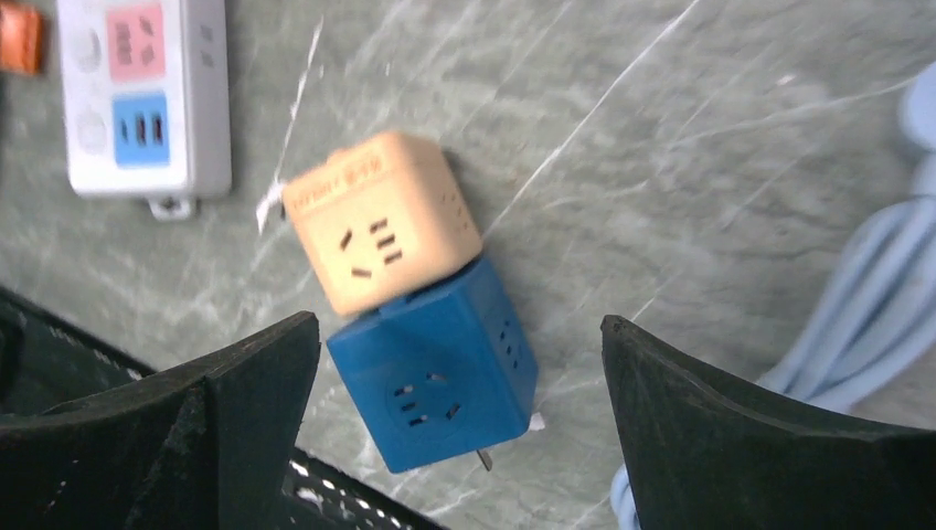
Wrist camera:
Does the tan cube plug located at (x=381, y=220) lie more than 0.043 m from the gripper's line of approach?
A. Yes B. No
B. No
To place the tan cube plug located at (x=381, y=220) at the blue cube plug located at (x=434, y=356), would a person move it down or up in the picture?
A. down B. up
A. down
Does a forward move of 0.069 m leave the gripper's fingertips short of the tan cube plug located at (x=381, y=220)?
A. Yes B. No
B. No
